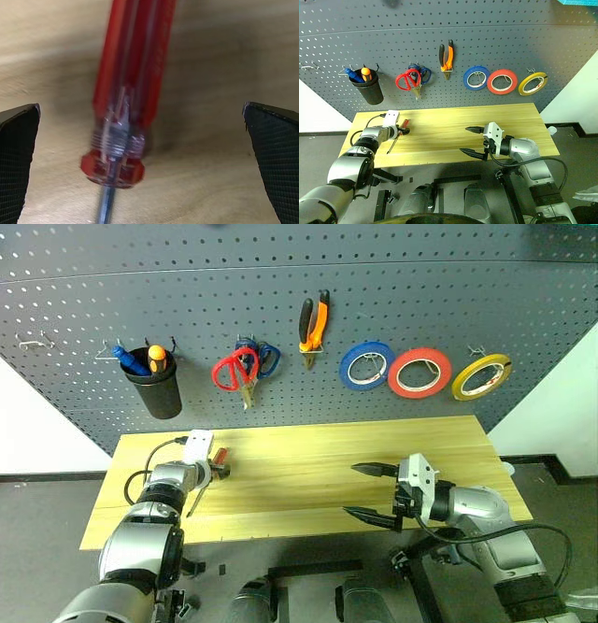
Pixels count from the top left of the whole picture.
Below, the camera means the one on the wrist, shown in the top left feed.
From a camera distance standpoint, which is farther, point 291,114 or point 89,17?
point 89,17

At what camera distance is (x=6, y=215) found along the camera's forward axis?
71 mm

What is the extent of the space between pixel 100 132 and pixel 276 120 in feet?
0.188

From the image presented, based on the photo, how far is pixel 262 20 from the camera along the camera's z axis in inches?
4.91

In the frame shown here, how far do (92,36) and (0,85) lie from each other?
44mm

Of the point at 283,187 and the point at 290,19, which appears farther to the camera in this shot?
the point at 290,19

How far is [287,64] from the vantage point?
12.5 cm

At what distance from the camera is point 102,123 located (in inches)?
4.28

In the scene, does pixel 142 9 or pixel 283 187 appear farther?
pixel 142 9

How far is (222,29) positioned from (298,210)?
7.2 cm

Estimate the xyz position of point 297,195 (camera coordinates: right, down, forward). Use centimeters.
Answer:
(3.6, 2.0, 8.0)

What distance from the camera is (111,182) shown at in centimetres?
11.0

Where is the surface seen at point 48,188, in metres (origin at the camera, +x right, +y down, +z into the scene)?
(-0.040, 0.031, 0.118)

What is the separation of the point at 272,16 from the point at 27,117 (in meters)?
0.103

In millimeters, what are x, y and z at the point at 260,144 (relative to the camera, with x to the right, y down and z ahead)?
(33, 10, 96)

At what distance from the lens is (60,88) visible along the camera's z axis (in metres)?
0.119

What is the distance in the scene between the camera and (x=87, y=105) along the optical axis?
4.69 inches

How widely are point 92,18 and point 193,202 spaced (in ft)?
0.275

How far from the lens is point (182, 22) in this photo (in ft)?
0.402

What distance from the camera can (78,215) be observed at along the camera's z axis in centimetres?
11.9
